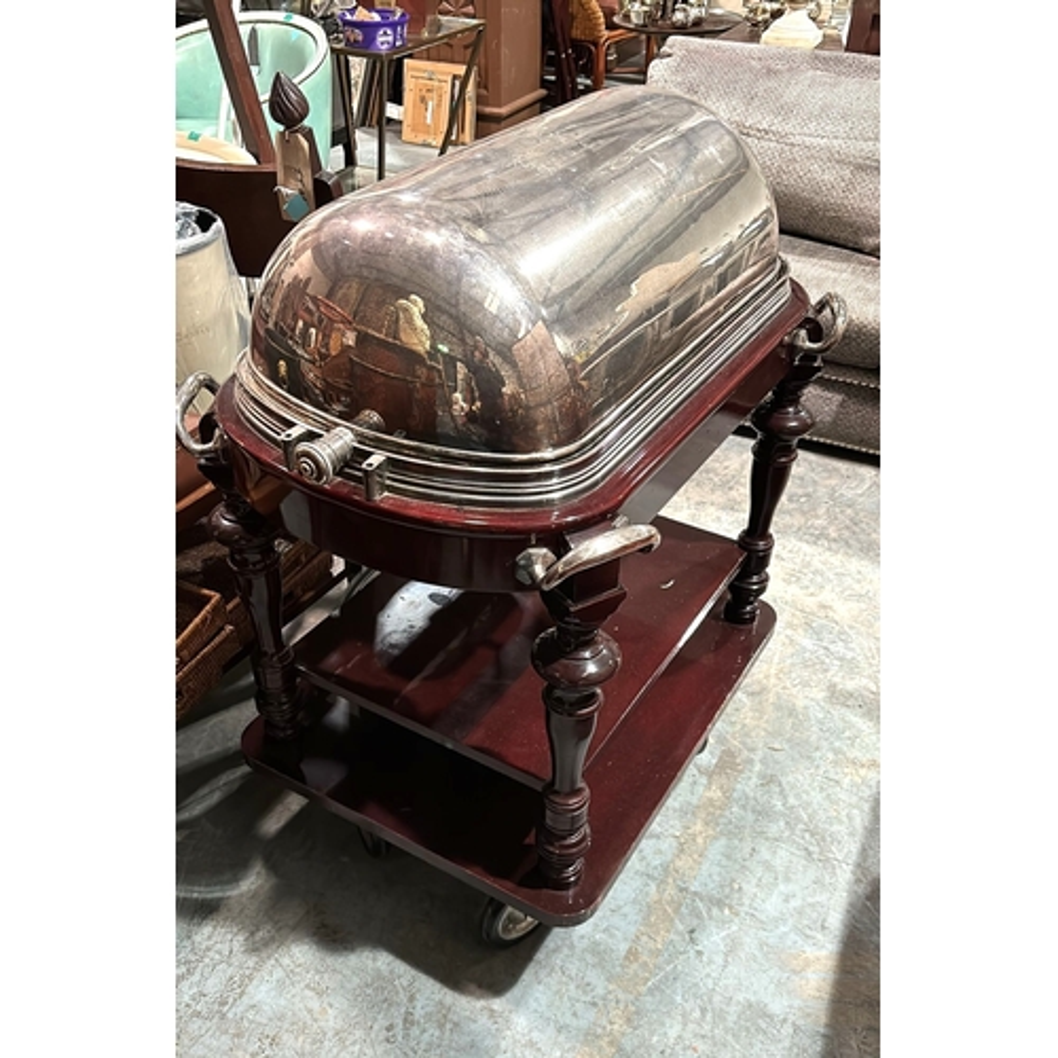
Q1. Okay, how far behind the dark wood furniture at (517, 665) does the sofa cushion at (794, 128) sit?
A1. 0.97 m

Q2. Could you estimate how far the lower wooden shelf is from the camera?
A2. 2.27 m

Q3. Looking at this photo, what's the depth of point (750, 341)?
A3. 2.28 m

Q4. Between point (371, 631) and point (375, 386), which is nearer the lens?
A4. Point (375, 386)

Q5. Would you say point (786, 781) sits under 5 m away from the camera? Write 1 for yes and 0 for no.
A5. 1

